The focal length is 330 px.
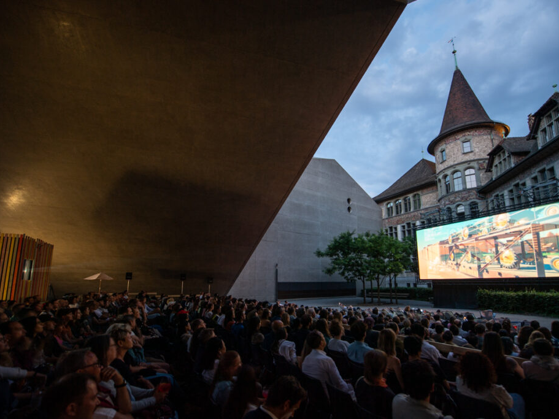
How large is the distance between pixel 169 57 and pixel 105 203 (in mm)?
5450

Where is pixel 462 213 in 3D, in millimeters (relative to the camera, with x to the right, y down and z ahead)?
(15220, 306, 26794)

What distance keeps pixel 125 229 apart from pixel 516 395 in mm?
10804

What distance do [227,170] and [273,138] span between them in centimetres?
166

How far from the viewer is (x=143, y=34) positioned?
521cm

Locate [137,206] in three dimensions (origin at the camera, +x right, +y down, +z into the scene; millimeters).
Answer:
(-4136, -90, 9801)

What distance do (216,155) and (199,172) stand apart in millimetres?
847

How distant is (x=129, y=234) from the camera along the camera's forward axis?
36.6ft

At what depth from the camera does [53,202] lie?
9307 mm

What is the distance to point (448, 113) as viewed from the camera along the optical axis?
29.1 meters

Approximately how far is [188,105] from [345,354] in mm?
5374

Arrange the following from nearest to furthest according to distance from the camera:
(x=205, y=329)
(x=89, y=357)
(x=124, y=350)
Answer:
(x=89, y=357) → (x=124, y=350) → (x=205, y=329)

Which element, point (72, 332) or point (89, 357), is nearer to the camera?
point (89, 357)

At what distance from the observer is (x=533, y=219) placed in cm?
1417

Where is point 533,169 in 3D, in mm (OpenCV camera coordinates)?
(15350, -2447, 19283)

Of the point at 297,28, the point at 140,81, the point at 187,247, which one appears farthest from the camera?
the point at 187,247

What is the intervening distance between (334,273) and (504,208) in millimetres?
14503

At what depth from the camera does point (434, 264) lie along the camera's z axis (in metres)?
19.1

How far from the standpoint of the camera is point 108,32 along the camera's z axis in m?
5.18

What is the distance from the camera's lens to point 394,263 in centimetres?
2315

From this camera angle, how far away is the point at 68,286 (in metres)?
14.6

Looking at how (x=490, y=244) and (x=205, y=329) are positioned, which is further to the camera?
(x=490, y=244)

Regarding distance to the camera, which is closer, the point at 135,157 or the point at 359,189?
the point at 135,157
